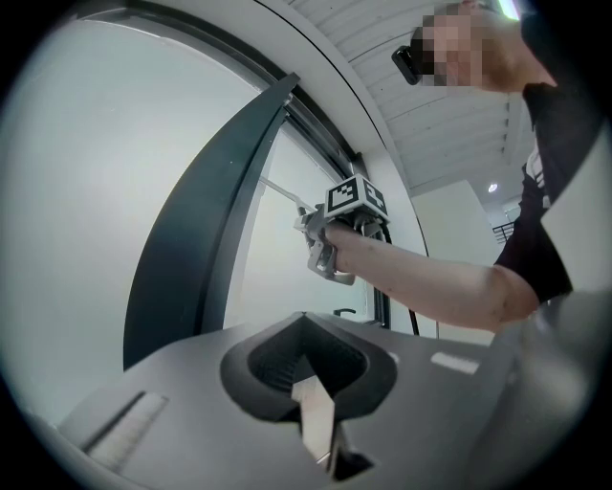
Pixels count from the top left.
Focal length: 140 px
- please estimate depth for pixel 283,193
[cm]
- About 43.1 cm.
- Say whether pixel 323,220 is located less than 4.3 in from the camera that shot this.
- No
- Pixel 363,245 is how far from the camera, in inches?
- About 7.6 in.
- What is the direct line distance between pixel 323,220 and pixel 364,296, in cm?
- About 69.0 cm.
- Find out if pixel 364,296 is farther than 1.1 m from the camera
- No
